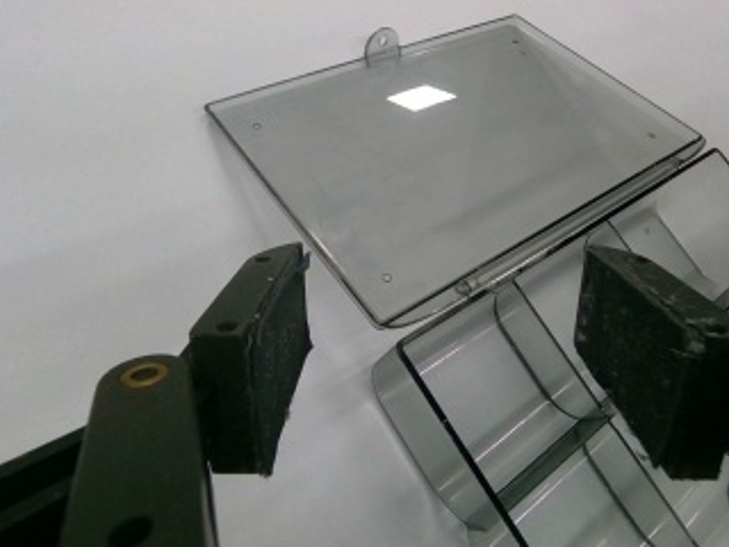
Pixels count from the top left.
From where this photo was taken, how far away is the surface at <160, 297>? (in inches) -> 7.0 in
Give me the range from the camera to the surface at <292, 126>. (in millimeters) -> 217 mm
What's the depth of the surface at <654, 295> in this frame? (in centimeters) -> 8.0 cm
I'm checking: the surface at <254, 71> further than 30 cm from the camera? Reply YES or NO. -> NO
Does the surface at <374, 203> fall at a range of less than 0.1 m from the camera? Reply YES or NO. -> NO
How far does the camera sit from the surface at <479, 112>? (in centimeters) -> 24.5 cm
